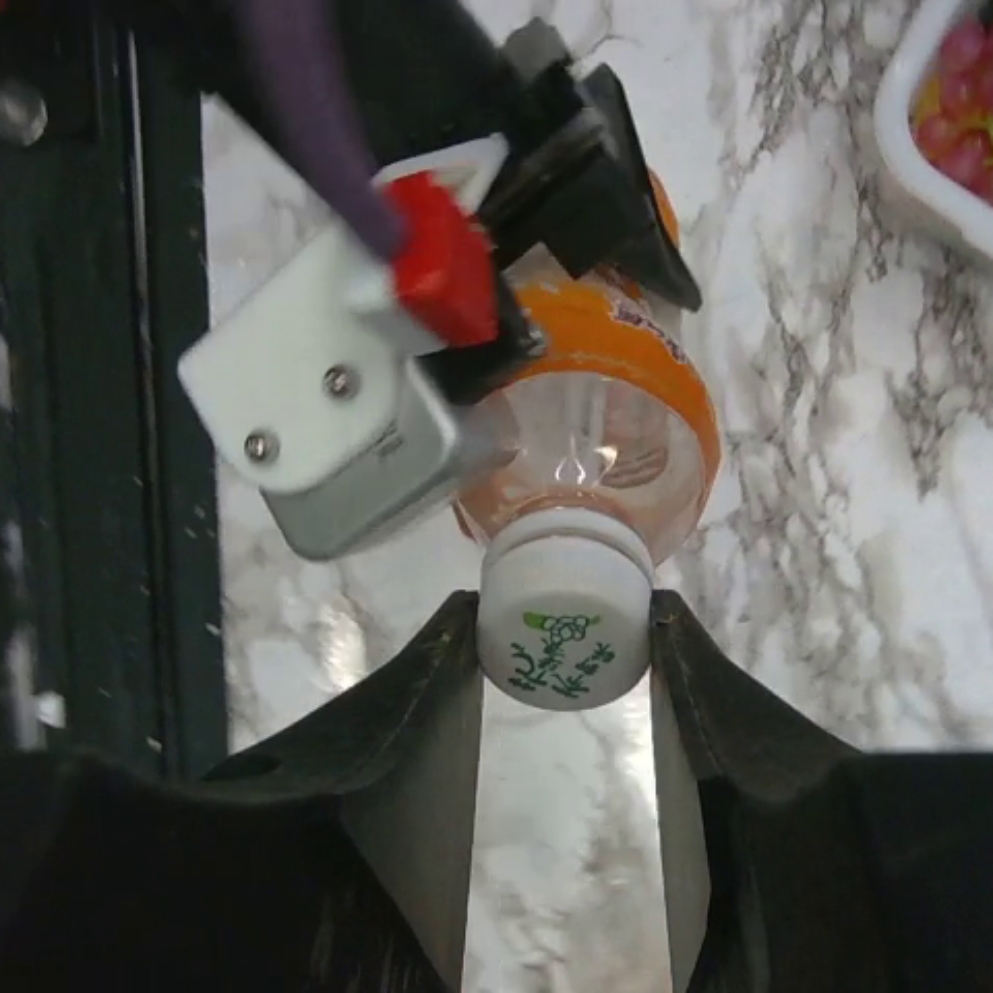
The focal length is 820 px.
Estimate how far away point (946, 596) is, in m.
0.451
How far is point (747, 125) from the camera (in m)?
0.431
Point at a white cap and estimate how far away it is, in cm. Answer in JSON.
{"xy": [567, 574], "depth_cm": 12.7}
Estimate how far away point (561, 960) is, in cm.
44.2
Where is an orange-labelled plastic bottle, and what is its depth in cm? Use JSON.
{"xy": [600, 487], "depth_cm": 15.4}
